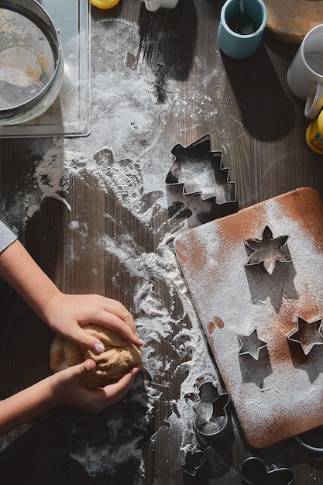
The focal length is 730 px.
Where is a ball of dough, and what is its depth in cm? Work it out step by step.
Location: (104, 361)
Opposite edges: (50, 353), (141, 358)
Apparent span = √((141 − 50)² + (358 − 353)²) = 91 px
Physical span ≈ 12.5 cm
Depth = focal length × physical span / apparent span = 730 × 12.5 / 91 = 100.3 cm
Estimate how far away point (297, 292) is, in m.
1.054
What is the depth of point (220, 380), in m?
1.049
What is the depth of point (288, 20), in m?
1.081
